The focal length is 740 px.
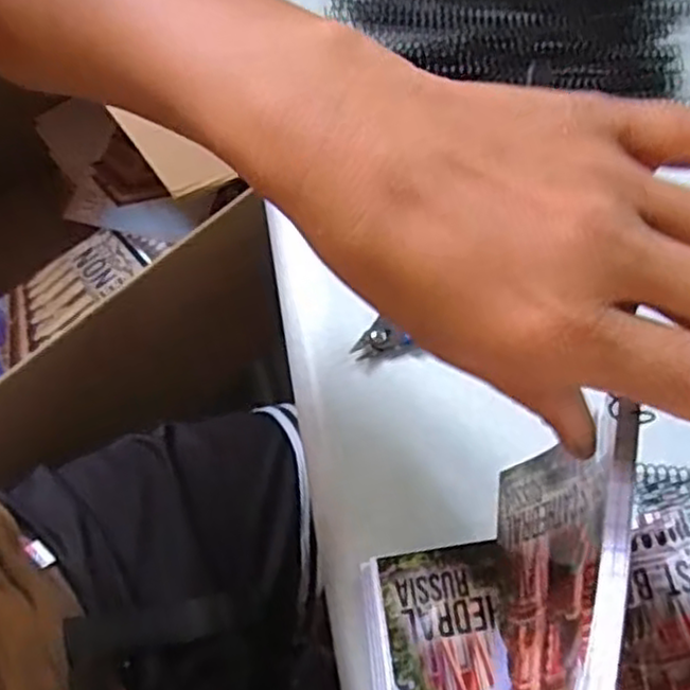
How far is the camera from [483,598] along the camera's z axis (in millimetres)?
326

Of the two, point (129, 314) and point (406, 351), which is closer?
point (406, 351)

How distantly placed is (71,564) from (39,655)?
0.546 feet

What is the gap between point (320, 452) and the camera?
1.358 feet

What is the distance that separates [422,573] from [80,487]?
11.76 inches

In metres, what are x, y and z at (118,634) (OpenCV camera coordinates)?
(-0.130, 0.166, 0.458)

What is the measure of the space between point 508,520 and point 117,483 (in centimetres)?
30.3

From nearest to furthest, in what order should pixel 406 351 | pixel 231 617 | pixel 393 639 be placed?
1. pixel 393 639
2. pixel 406 351
3. pixel 231 617

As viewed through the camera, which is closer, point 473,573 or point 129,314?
point 473,573

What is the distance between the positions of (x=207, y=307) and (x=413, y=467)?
0.27m

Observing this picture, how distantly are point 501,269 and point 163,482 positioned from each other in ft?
1.35

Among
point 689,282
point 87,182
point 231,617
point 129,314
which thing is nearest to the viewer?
point 689,282

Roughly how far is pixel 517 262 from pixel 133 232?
0.69m

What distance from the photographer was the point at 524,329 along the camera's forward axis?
0.16m

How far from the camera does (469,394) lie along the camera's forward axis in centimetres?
41.5

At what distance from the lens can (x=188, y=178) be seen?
0.61 meters

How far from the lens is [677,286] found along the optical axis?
0.528ft

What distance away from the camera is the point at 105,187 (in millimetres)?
820

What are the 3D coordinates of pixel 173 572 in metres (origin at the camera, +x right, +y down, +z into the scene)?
(-0.108, 0.144, 0.498)

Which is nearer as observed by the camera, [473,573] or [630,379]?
[630,379]

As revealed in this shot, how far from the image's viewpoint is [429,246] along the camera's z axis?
168 mm

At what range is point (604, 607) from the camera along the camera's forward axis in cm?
18.9

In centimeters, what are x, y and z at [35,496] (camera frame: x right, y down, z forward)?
(-20.9, 10.1, 53.4)
